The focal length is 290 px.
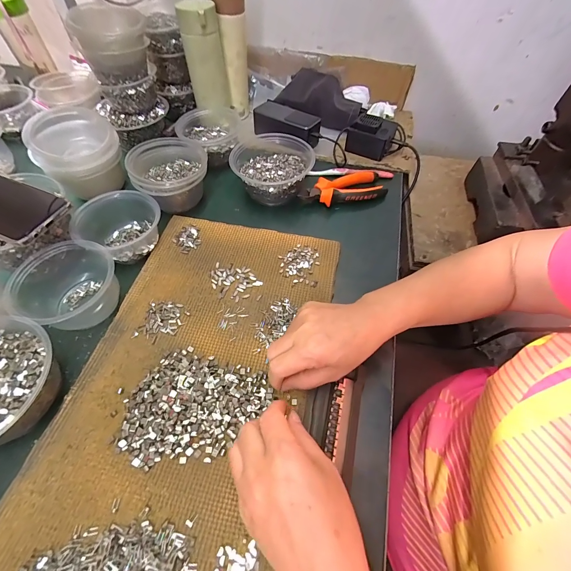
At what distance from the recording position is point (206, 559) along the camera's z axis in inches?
9.59

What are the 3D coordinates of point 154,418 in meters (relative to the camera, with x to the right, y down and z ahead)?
(-0.130, 0.133, 0.293)

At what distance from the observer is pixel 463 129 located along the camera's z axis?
650mm

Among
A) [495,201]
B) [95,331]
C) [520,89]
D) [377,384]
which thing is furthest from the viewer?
[520,89]

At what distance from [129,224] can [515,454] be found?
0.525 m

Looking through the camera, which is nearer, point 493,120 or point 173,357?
point 173,357

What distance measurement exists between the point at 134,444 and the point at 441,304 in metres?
0.347

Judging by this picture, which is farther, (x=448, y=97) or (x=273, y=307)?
(x=448, y=97)

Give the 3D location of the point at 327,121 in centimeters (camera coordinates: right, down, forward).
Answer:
(8.5, -33.0, 59.3)

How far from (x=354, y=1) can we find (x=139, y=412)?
73.9cm

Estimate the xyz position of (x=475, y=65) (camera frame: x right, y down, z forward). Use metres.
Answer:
(0.355, -0.412, 0.551)

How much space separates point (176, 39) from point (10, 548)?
2.377 ft

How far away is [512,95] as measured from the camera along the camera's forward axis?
0.583 metres

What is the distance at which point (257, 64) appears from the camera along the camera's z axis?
66.4 centimetres

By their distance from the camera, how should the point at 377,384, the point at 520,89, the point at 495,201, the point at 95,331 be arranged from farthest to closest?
the point at 520,89
the point at 495,201
the point at 95,331
the point at 377,384

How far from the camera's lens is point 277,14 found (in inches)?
23.94

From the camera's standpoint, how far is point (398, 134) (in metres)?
0.575

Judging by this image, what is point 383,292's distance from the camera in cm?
32.1

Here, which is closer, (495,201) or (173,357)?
(173,357)

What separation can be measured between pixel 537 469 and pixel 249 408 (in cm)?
23.3

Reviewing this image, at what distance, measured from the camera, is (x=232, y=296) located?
0.388 m

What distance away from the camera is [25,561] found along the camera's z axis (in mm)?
243

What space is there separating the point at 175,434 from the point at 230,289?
179mm
